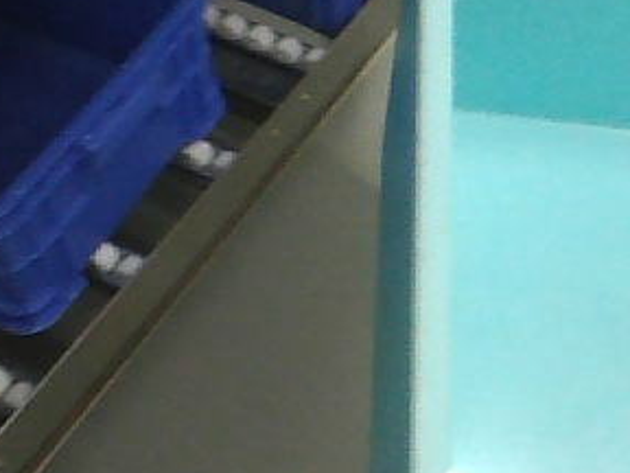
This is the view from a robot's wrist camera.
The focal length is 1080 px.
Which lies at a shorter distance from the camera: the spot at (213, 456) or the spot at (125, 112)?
the spot at (125, 112)

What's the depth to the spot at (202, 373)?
about 117.4 cm

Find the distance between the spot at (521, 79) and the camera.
about 24.2 cm

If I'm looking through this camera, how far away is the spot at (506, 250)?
about 22.8 cm

